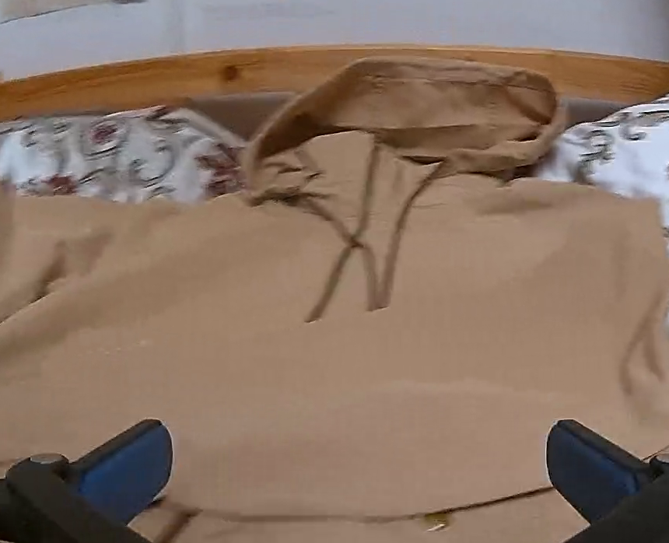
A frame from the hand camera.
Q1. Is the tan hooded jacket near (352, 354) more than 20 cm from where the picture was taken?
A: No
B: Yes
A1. B

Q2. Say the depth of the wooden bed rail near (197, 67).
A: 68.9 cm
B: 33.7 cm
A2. A

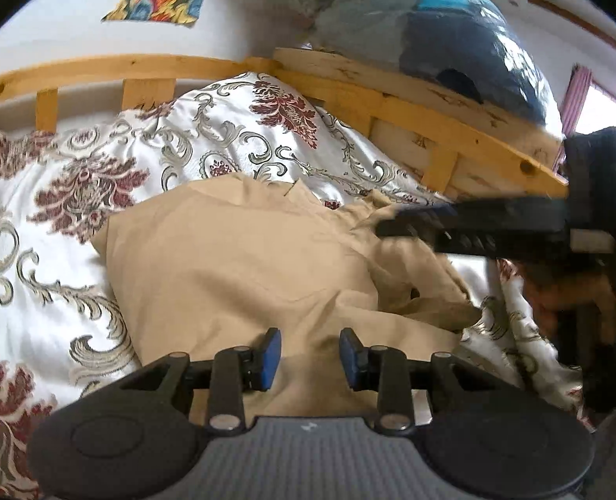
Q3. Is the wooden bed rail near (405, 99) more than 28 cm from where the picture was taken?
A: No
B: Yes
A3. B

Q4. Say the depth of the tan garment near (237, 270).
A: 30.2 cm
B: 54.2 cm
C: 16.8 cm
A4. C

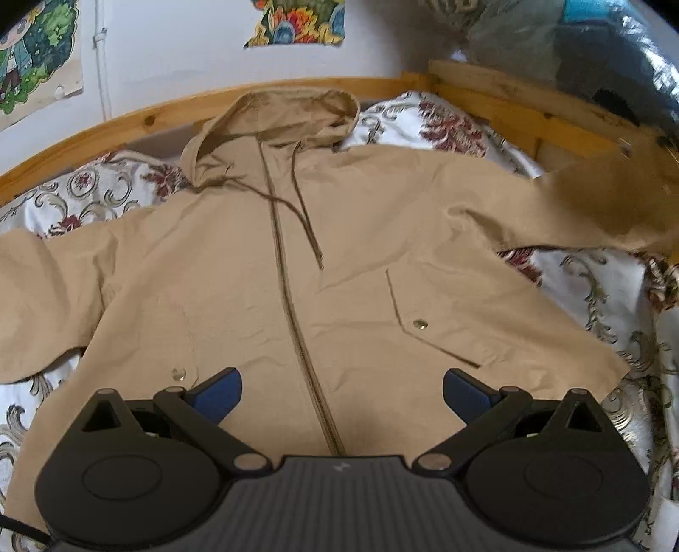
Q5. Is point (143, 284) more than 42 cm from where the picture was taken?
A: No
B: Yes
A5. A

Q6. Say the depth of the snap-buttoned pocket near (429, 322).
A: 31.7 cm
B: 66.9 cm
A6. A

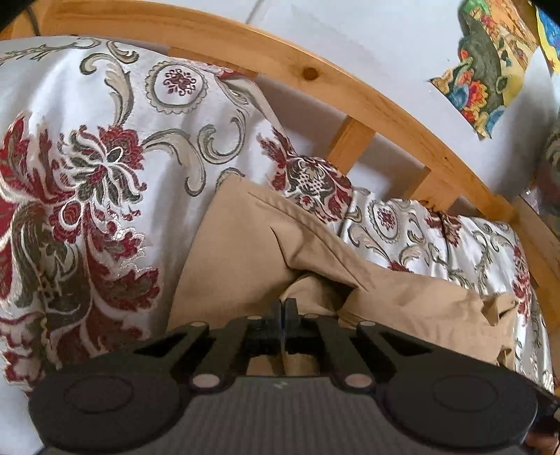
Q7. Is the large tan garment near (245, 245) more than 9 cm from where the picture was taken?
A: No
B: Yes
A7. B

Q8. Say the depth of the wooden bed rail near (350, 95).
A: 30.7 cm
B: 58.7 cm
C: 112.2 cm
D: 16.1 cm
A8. A

